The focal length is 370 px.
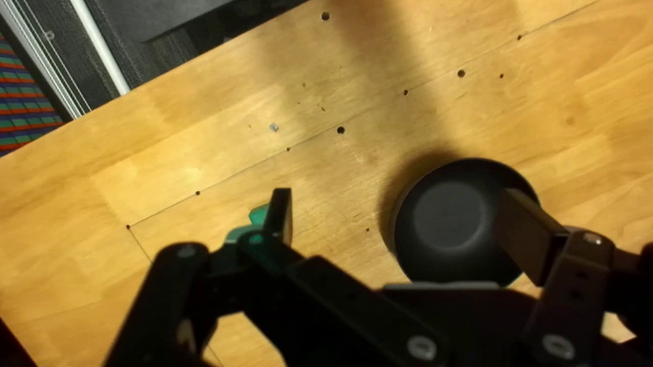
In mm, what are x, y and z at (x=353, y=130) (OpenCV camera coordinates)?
(29, -65, 444)

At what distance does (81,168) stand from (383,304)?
1.604 feet

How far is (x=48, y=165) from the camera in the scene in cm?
45.4

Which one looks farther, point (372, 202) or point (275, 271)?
point (372, 202)

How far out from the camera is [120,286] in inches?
18.87

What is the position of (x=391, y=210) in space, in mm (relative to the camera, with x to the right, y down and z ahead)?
(77, 31, 460)

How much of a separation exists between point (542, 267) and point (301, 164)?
0.346 m

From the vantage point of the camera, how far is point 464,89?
1.428ft

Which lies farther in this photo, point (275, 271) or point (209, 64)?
point (209, 64)

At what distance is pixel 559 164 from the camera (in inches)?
17.66

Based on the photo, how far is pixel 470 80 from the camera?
0.433 meters

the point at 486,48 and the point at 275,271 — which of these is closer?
the point at 275,271

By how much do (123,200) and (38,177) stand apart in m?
0.105

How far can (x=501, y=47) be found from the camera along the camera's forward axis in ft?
1.402

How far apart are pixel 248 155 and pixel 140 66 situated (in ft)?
2.773

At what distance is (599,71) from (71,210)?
651 mm

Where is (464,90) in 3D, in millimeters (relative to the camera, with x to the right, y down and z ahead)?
(158, -110, 435)

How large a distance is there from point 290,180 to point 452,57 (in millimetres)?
237

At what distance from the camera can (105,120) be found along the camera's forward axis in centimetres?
44.6

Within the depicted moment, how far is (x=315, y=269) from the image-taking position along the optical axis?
3.66 inches

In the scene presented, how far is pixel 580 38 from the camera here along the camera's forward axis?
1.395 ft
